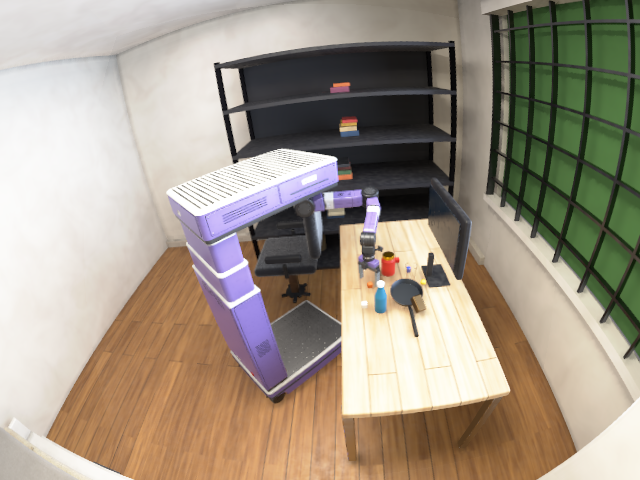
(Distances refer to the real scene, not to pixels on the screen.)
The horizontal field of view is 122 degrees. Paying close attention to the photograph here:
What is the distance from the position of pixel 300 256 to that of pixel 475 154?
2074 millimetres

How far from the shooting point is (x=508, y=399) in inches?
60.37

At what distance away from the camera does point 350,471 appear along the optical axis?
1.353 m

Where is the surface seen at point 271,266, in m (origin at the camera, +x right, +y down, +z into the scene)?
(-0.379, 0.207, 2.324)

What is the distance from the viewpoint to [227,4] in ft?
6.784

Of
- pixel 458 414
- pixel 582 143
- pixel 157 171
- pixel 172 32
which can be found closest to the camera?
pixel 582 143

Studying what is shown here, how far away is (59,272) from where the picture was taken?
196.6 cm

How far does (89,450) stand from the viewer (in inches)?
53.80

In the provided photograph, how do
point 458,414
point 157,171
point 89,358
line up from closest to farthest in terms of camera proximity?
point 458,414 < point 89,358 < point 157,171

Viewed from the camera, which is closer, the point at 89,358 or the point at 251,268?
the point at 89,358

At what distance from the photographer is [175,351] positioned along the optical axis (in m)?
2.262

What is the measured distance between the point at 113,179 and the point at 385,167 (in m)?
2.980

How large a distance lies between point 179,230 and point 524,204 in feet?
12.862

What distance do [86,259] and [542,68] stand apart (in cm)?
412.6

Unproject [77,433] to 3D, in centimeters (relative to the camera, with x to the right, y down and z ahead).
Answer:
(-191.1, 152.5, 146.7)

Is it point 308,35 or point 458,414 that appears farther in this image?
point 308,35

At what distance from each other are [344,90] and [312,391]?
235.0cm

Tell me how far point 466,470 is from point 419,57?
337.4 cm

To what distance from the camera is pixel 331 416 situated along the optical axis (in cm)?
169.2

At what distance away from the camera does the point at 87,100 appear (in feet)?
7.357

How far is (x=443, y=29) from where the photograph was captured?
2.389m

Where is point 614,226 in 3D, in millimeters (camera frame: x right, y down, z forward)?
(1541, -71, 1037)

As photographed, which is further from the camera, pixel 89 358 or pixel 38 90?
pixel 89 358
